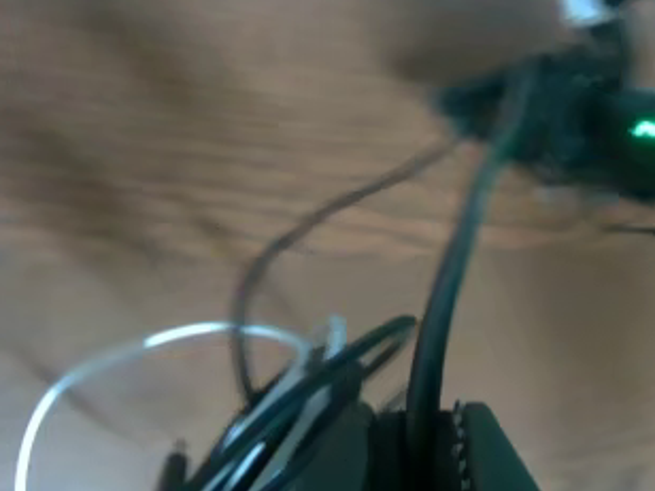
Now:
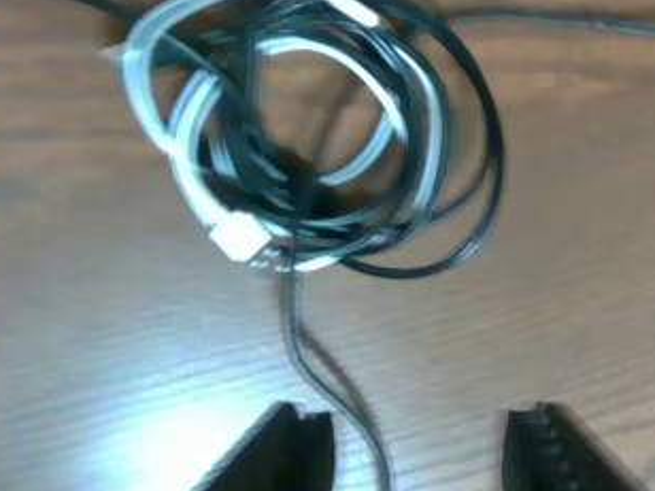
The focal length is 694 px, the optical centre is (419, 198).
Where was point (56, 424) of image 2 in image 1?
out of view
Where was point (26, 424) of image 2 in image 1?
out of view
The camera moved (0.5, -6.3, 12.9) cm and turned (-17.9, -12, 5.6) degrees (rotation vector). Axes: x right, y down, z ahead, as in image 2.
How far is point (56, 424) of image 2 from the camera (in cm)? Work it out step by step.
Same point in image 1: out of view, so can't triangulate
Depth by eye ~ 25.8 cm
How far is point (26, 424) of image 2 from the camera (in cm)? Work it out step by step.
Same point in image 1: out of view, so can't triangulate
Depth by eye ~ 25.4 cm
